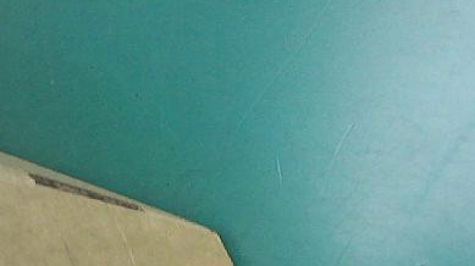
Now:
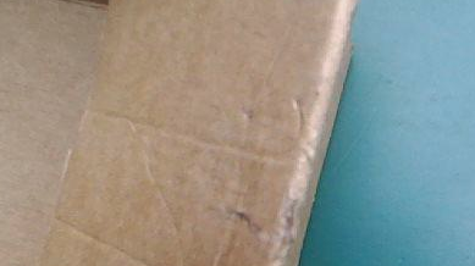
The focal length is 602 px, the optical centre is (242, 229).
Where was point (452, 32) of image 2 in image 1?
out of view
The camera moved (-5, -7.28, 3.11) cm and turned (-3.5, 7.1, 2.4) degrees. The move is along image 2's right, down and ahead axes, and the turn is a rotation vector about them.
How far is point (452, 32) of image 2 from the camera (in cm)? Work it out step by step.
In image 1: out of view, so can't triangulate
Estimated depth ≈ 22.3 cm
